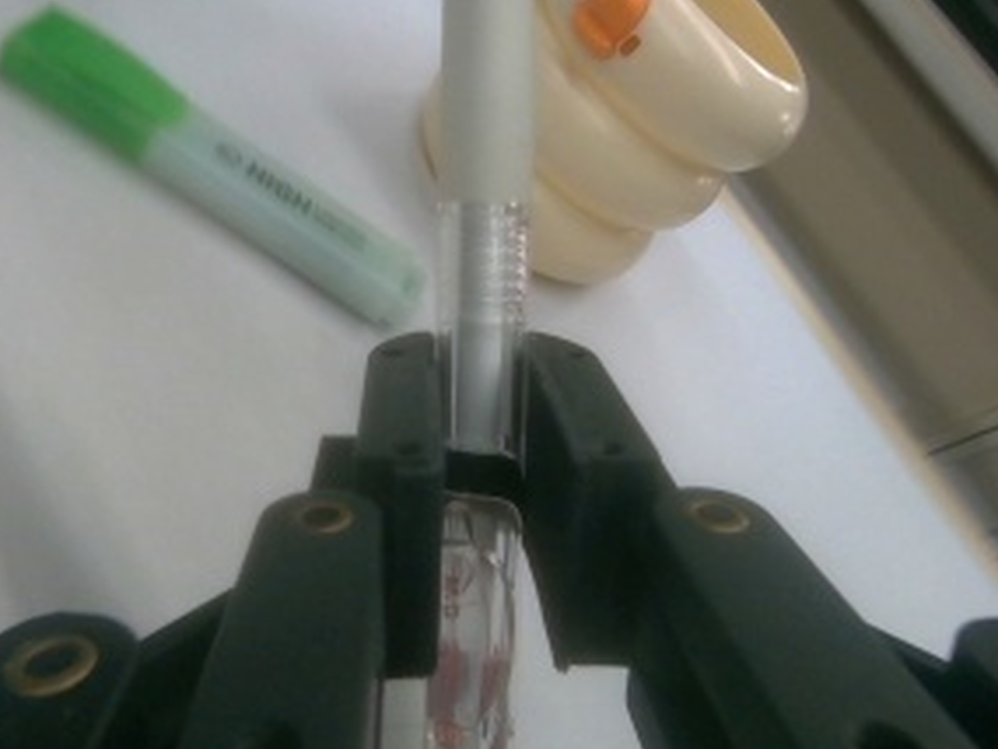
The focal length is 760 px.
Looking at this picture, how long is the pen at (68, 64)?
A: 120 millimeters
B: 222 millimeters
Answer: A
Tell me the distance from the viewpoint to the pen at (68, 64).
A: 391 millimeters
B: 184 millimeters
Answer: B
